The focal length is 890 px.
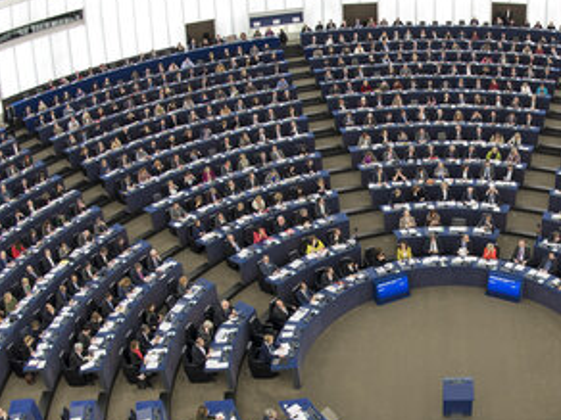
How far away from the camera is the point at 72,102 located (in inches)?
1111

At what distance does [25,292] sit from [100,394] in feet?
12.0

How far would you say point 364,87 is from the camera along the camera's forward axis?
2786 cm

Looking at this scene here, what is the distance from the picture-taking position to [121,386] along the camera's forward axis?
1807 centimetres

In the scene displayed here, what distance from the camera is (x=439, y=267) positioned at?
66.5ft

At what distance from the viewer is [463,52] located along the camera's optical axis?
2888cm

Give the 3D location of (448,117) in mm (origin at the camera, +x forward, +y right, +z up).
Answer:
(25774, 4872, 2683)

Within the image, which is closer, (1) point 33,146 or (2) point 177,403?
(2) point 177,403

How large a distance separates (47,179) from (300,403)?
1123 centimetres

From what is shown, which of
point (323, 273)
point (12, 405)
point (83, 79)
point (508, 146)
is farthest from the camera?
point (83, 79)

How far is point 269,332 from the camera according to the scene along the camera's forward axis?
18680 millimetres

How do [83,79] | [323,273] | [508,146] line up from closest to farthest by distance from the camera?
[323,273] < [508,146] < [83,79]

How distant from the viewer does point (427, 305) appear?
19.9m

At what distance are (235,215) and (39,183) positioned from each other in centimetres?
552

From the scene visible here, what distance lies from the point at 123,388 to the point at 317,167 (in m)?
8.98

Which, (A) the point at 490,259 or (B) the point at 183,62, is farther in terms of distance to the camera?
(B) the point at 183,62

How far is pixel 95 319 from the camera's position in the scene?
61.9 feet

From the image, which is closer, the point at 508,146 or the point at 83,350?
the point at 83,350

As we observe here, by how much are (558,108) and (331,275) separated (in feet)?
35.1

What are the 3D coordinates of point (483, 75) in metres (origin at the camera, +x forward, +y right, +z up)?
(27.49, 6.28, 4.18)

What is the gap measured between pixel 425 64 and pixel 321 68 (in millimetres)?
3519

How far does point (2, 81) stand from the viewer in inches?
1144

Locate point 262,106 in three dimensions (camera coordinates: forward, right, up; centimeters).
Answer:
(2740, -45, 304)
